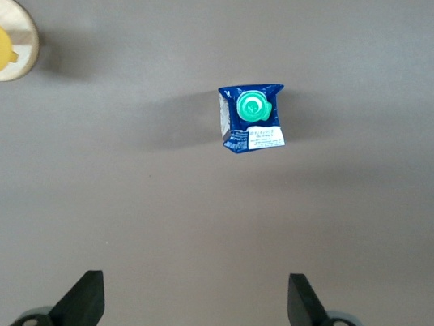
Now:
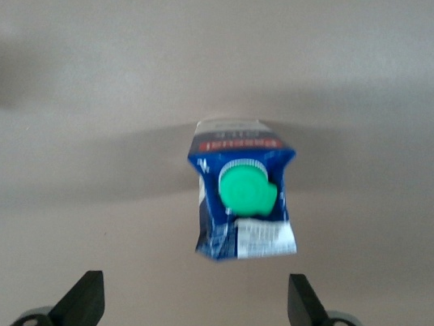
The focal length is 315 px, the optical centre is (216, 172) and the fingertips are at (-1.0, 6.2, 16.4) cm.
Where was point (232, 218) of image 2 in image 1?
[245, 126]
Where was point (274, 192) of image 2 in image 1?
[270, 107]
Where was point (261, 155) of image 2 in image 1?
[263, 88]
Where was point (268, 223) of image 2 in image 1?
[267, 128]
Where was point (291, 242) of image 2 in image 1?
[281, 139]
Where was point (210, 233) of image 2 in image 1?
[231, 135]
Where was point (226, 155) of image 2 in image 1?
[241, 88]
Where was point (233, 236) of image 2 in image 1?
[246, 137]
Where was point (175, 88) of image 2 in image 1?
[204, 64]
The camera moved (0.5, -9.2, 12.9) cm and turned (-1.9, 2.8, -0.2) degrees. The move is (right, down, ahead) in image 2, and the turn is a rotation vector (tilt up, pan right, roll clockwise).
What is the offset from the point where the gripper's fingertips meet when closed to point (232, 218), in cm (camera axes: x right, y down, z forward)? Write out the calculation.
In image 1: (245, 126)
Lens distortion: small
With the camera's turn undone = (245, 126) rotated by (1.9, -2.8, 0.2) degrees = (230, 116)
Parallax in y = 116 − 218 = -102 px
Pixels from centre = 116 − 172 = -56 px
Depth = (focal length × move down − pixels from centre × move ahead) / parallax = (315 × (-9.2) − (-56) × 12.9) / (-102) = (-2898 − (-722.4)) / (-102) = -2175.6 / (-102) = 21.3 cm
Right of the camera = (x − centre x) × depth / focal length = (232 − 216) × 21.3 / 315 = 1.1 cm
Down from the camera = (y − centre y) × depth / focal length = (218 − 172) × 21.3 / 315 = 3.1 cm
From the fingertips = (right, down, depth) − fingertips = (1.1, 3.1, 21.3) − (-1.0, 6.2, 16.4) = (2.1, -3.1, 4.9) cm
Is that point where the fingertips would close? no
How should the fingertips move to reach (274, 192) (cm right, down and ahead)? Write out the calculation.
In image 1: (270, 107)
Lens distortion: small
With the camera's turn undone = (270, 107) rotated by (1.9, -2.8, 0.2) degrees = (255, 97)
Parallax in y = 97 − 192 = -95 px
Pixels from centre = 97 − 172 = -75 px
Depth = (focal length × move down − pixels from centre × move ahead) / parallax = (315 × (-9.2) − (-75) × 12.9) / (-95) = (-2898 − (-967.5)) / (-95) = -1930.5 / (-95) = 20.3 cm
Right of the camera = (x − centre x) × depth / focal length = (274 − 216) × 20.3 / 315 = 3.7 cm
Down from the camera = (y − centre y) × depth / focal length = (192 − 172) × 20.3 / 315 = 1.3 cm
From the fingertips = (right, down, depth) − fingertips = (3.7, 1.3, 20.3) − (-1.0, 6.2, 16.4) = (4.7, -4.9, 3.9) cm
Is that point where the fingertips would close? no
